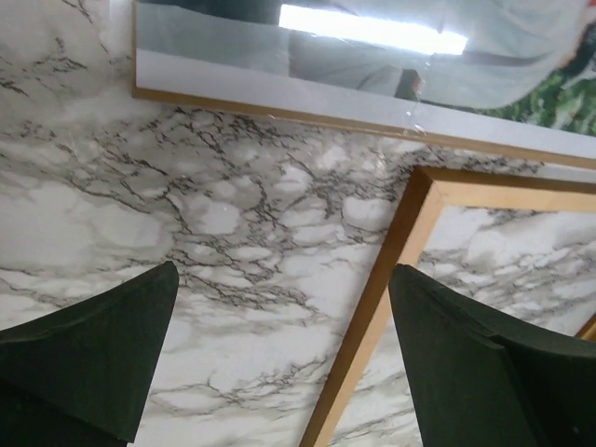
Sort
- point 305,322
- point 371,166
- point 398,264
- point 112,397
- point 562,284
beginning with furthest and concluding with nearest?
1. point 562,284
2. point 305,322
3. point 371,166
4. point 398,264
5. point 112,397

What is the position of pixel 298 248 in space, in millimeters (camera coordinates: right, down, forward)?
(-1, 12, 224)

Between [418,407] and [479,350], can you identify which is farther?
[418,407]

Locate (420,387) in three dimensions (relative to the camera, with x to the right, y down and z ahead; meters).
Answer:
(0.037, 0.050, 0.113)

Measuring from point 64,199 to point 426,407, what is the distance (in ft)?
0.561

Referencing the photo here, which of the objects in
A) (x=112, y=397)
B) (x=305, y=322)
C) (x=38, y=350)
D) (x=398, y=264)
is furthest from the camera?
(x=305, y=322)

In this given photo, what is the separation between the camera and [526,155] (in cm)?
23.0

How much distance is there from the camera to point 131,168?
0.167 metres

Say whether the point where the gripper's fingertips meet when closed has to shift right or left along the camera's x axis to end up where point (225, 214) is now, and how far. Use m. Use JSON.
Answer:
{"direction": "left", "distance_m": 0.034}

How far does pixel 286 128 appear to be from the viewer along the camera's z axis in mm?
178

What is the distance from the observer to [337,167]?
19.9cm

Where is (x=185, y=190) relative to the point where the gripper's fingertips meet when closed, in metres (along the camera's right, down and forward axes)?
(-0.051, -0.037, 0.032)

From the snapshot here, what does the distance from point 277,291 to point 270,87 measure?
0.426 feet

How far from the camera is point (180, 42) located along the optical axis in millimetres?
142

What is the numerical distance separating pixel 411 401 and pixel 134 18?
0.416 metres

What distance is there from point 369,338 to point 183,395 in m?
0.146

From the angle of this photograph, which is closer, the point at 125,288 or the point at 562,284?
the point at 125,288

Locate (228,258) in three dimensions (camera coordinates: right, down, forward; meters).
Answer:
(-0.042, 0.018, 0.213)

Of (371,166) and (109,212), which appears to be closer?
(109,212)

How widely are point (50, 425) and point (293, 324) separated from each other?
0.649ft

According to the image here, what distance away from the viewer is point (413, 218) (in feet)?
0.704

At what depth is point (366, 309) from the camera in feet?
0.859

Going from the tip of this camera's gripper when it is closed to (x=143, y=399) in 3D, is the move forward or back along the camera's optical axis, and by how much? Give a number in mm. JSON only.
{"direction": "back", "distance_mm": 33}

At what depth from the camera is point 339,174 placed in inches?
7.95

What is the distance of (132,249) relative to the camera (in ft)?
0.627

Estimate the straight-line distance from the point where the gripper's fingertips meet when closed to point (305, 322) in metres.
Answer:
0.128

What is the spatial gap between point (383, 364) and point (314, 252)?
164 mm
